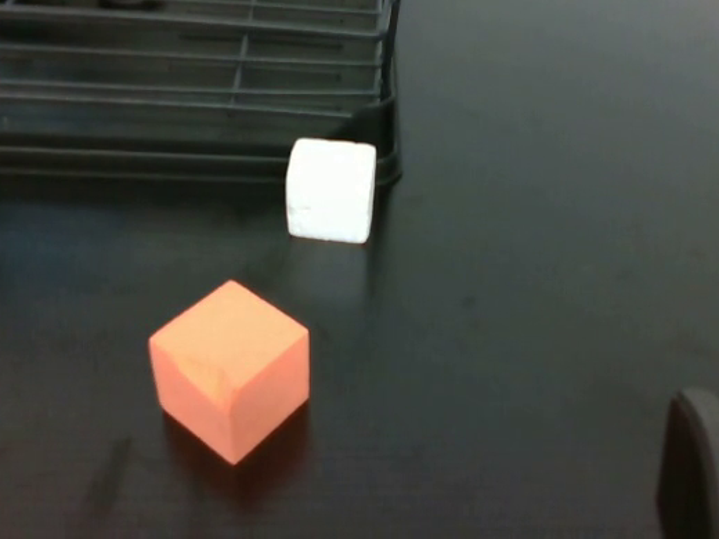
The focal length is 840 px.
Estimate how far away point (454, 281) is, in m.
0.37
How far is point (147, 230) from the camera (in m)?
0.37
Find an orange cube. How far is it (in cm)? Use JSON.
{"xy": [230, 368], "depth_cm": 27.7}
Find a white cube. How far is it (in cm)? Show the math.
Position in the image: (332, 191)
Opposite edges: (324, 239), (334, 141)
Size in the image = sqrt((334 - 324)^2 + (239 - 141)^2) = 99 px
Physical size ≈ 4.5 cm
Depth = focal length * physical size / size in the image = 840 * 4.5 / 99 = 38.2 cm
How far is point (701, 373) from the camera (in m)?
0.35
